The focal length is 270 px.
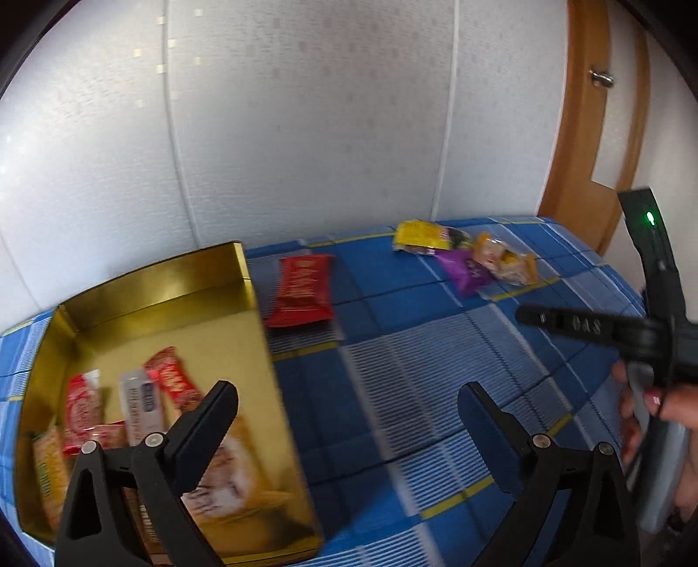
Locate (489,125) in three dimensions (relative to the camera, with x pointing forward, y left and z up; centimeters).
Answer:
(35.2, -25.4, 31.9)

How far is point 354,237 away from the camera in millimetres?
358

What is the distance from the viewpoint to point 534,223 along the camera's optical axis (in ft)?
1.466

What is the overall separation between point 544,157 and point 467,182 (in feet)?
0.894

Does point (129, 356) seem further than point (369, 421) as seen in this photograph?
Yes

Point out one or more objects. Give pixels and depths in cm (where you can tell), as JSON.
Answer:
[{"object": "gold rectangular tin", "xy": [258, 323]}, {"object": "blue checked cloth", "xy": [436, 371], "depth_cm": 21.2}]

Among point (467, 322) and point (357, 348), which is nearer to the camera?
point (357, 348)

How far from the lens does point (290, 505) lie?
0.134 metres

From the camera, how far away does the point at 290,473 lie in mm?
151

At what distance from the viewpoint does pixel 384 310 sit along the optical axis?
263 millimetres

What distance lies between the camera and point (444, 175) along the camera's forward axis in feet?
1.320

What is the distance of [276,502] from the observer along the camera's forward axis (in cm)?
12.9

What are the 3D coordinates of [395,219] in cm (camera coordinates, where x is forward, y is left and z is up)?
(43.6, -8.2, 14.3)

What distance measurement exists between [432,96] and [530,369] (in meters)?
0.387

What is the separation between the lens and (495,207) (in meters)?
0.494

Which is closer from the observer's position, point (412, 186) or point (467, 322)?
point (467, 322)

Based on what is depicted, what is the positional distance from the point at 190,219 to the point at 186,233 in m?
0.022

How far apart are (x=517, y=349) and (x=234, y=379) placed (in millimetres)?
265
